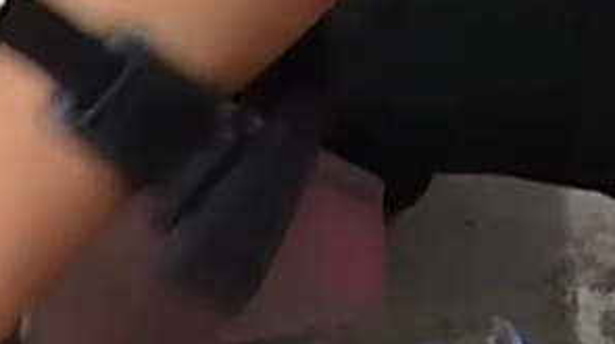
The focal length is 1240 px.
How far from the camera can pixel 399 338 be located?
1.145 m

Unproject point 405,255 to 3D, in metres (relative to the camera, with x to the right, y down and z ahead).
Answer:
(0.089, 0.076, 1.118)

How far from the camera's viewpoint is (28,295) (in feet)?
1.154

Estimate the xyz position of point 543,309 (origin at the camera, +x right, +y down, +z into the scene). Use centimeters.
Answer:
(22.7, 13.2, 117.6)

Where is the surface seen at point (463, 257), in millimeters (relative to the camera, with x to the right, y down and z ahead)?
(144, 79, 1132)

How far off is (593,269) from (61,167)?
2.958 feet

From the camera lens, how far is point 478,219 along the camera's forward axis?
43.84 inches

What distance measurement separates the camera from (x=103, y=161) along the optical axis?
0.346 m

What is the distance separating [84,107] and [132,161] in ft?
0.077

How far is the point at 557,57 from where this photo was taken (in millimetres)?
541

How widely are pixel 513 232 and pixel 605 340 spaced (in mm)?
133

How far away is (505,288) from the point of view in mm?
1164

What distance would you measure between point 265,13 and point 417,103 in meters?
0.189

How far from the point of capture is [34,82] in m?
0.344

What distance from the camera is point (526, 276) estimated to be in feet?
3.810

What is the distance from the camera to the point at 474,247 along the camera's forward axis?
113.3 cm
